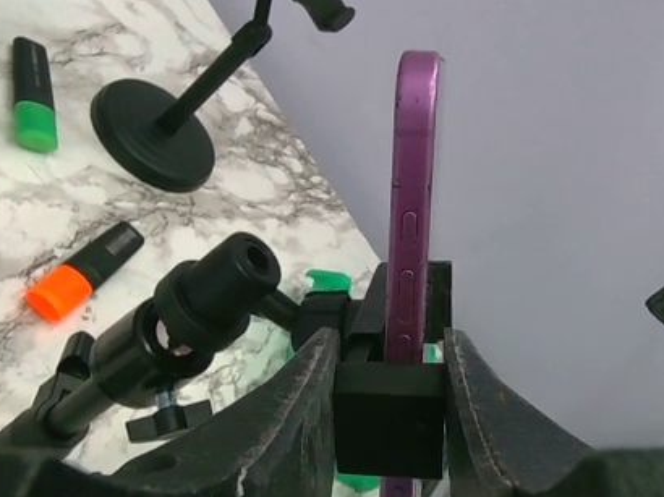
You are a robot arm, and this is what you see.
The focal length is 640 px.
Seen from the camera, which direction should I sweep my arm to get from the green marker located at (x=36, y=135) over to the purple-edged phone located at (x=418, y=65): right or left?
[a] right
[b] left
[a] right

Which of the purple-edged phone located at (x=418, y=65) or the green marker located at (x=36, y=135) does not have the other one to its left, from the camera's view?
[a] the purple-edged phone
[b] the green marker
[b] the green marker

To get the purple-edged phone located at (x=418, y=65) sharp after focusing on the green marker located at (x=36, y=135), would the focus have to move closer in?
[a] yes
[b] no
[a] yes

